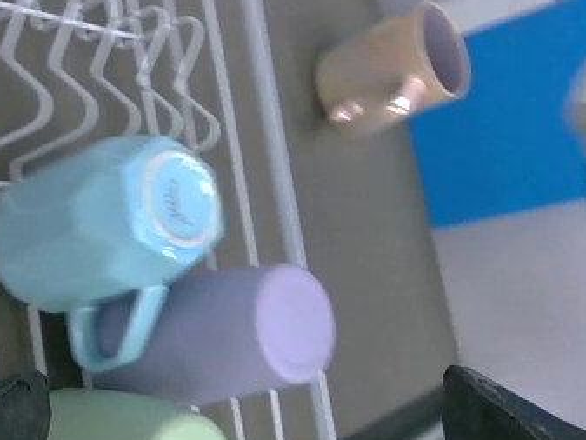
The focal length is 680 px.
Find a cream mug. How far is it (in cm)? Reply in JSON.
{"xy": [400, 68], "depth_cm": 57.9}
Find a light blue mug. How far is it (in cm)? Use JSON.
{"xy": [112, 221], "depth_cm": 30.4}
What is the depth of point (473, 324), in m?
0.797
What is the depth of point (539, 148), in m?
0.695
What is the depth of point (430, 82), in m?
0.578
